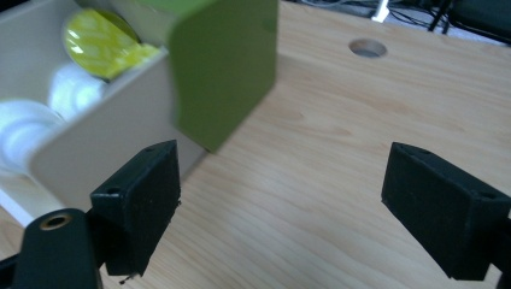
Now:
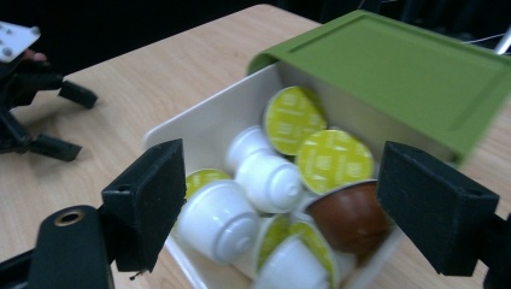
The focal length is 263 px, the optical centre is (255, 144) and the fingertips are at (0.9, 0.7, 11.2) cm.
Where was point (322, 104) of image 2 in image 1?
[127, 24]
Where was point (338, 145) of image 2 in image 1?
[145, 57]
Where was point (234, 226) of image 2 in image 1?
[21, 133]
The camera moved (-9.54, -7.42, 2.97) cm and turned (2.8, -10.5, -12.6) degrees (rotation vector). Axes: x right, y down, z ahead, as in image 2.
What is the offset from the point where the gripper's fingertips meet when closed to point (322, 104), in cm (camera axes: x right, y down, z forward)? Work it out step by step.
In image 1: (127, 24)
Lens distortion: small
Without the rotation = (127, 24) rotated by (-2.8, 10.5, 12.6) degrees = (209, 28)
Shift in x = 209 - 322 = -113 px
Pixels from centre = 209 - 255 = -46 px
Depth = (focal length * move right - pixels from centre * move ahead) / shift = (263 * (-9.54) - (-46) * 2.97) / (-113) = (-2509.02 - (-136.62)) / (-113) = -2372.4 / (-113) = 21.0 cm
Right of the camera = (x - centre x) * depth / focal length = (322 - 255) * 21.0 / 263 = 5.3 cm
Down from the camera = (y - centre y) * depth / focal length = (104 - 144) * 21.0 / 263 = -3.2 cm
From the fingertips = (right, down, depth) - fingertips = (5.3, -3.2, 21.0) - (0.9, 0.7, 11.2) = (4.4, -3.9, 9.8) cm
If I closed now, would that point be between the fingertips? no
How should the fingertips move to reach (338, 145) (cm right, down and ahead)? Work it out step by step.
In image 1: (145, 57)
Lens distortion: small
Without the rotation = (145, 57) rotated by (-2.8, 10.5, 12.6) degrees = (217, 60)
Shift in x = 217 - 338 = -121 px
Pixels from centre = 217 - 255 = -38 px
Depth = (focal length * move right - pixels from centre * move ahead) / shift = (263 * (-9.54) - (-38) * 2.97) / (-121) = (-2509.02 - (-112.86)) / (-121) = -2396.16 / (-121) = 19.8 cm
Right of the camera = (x - centre x) * depth / focal length = (338 - 255) * 19.8 / 263 = 6.2 cm
Down from the camera = (y - centre y) * depth / focal length = (145 - 144) * 19.8 / 263 = 0.1 cm
From the fingertips = (right, down, depth) - fingertips = (6.2, 0.1, 19.8) - (0.9, 0.7, 11.2) = (5.3, -0.6, 8.6) cm
If I closed now, would that point be between the fingertips? no
